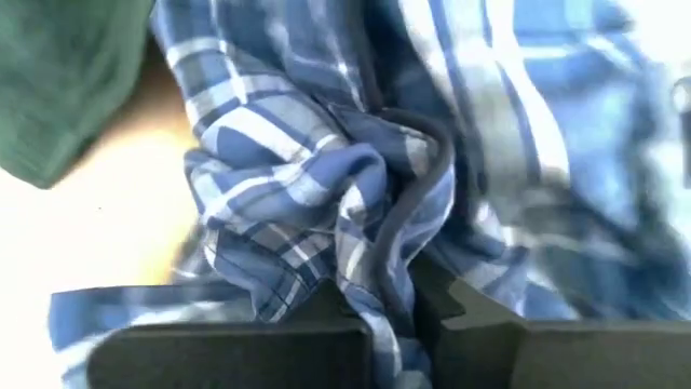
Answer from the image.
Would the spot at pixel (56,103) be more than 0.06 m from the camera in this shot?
yes
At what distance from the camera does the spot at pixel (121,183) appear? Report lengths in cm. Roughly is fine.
I'd say 16 cm.
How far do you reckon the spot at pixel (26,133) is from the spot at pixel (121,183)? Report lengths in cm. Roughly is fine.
I'd say 4 cm.
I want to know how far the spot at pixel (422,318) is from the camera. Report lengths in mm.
I'd say 66 mm.
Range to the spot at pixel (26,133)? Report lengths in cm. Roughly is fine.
I'd say 14 cm.
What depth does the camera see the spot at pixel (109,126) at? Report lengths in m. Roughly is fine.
The depth is 0.16 m.
